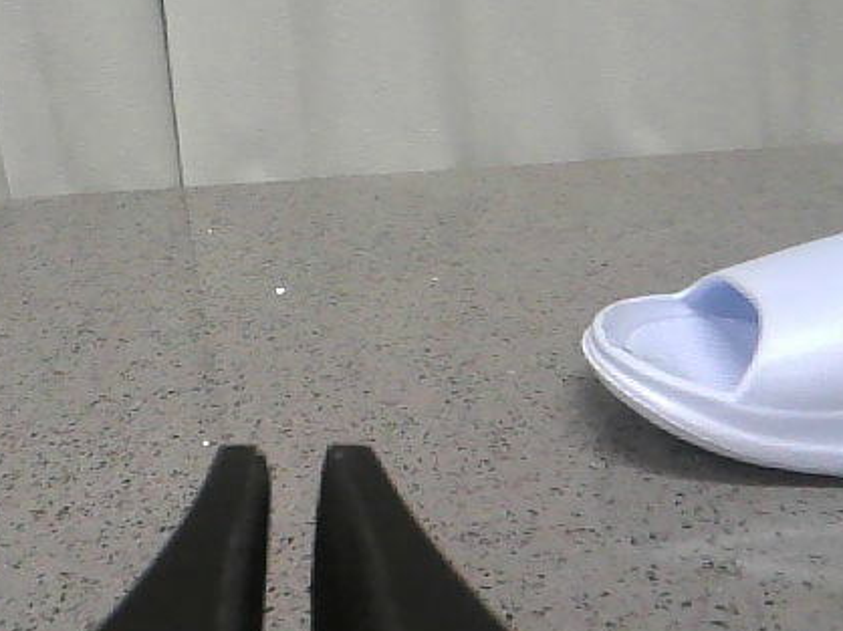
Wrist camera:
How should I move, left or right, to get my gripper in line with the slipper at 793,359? Easy: right.
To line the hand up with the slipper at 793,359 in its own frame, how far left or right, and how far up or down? It's 0.143 m to the right and 0.061 m down in the gripper's frame.
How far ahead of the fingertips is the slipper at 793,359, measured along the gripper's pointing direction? About 0.154 m along the axis.
